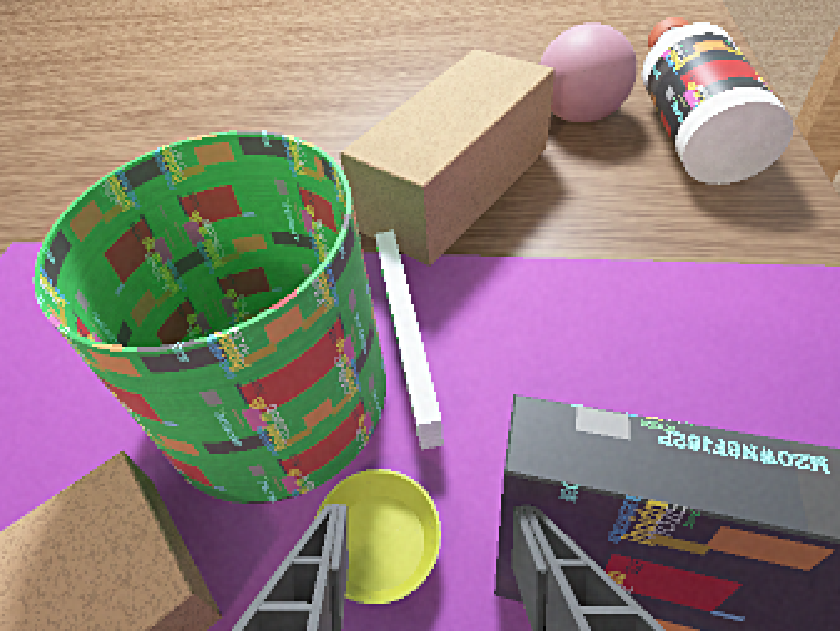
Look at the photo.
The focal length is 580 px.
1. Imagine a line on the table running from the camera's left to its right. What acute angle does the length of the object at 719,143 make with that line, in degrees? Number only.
90
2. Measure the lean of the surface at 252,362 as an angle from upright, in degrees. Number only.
0
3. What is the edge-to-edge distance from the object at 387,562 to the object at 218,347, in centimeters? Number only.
1
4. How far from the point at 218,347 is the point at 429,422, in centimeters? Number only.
11
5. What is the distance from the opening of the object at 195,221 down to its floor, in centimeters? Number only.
12
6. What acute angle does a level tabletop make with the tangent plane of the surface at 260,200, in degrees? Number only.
90
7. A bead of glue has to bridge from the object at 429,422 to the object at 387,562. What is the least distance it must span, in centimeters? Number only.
2
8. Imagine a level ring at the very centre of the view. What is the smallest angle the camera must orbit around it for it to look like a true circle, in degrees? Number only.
39
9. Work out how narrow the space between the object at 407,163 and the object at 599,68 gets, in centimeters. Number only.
2
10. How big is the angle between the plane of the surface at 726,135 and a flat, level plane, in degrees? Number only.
90
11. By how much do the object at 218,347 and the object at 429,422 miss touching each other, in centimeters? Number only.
1
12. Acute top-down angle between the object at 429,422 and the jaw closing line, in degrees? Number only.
81
